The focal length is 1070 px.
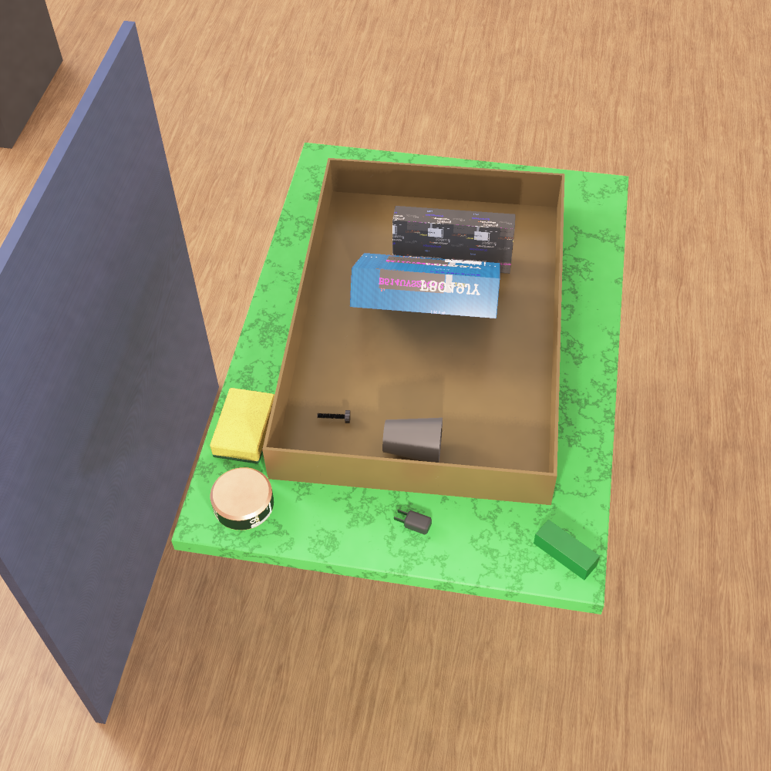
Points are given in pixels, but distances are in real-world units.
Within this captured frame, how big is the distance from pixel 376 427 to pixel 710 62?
2.379 meters

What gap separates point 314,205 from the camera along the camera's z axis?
186.5 cm

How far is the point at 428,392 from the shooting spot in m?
1.612

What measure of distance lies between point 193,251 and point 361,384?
1.452m

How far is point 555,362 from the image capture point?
1.575 metres

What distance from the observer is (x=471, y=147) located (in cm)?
318.2

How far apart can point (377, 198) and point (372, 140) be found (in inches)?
55.09

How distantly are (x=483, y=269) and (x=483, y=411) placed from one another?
220 mm

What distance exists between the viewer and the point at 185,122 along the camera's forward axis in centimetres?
327.3

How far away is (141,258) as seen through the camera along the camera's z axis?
6.598ft

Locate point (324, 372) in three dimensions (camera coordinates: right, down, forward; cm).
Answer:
(-9.2, -2.1, 163.8)

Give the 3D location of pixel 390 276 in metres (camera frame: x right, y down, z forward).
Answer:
(0.007, -0.161, 1.583)

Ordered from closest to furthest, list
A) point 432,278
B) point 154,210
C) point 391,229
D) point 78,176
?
point 432,278 < point 78,176 < point 391,229 < point 154,210

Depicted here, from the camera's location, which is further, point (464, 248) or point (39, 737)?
point (39, 737)

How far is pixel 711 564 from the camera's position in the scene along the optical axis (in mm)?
2340

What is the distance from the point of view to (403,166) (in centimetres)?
181.7

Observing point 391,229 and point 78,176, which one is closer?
point 78,176

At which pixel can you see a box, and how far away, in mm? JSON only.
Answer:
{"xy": [454, 235], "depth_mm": 1708}
